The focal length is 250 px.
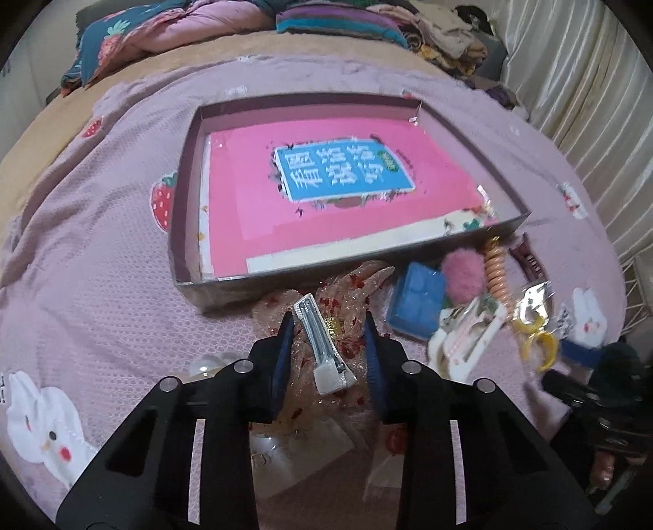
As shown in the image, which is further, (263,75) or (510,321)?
(263,75)

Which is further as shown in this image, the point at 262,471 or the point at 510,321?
the point at 510,321

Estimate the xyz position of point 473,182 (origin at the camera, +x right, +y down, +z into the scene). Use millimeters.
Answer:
(176, -93, 254)

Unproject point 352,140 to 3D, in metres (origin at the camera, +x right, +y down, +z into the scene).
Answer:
(0.030, -0.134, 0.259)

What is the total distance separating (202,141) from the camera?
8.96 inches

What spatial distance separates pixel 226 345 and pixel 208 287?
0.040 metres

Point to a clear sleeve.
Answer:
[323, 347]

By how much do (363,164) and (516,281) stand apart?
191 mm

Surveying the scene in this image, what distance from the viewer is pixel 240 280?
12.4 cm

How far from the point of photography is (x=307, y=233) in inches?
7.30

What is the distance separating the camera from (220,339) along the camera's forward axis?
137 mm

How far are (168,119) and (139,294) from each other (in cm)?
24.2

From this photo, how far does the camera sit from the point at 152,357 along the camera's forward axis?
0.121 metres

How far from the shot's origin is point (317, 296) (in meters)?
0.126

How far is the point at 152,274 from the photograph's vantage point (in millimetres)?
151

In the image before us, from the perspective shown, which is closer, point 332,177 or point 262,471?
point 262,471

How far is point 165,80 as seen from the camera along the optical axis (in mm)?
317

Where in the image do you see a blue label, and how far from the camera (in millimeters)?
(343,175), 222 millimeters

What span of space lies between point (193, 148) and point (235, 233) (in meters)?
0.107
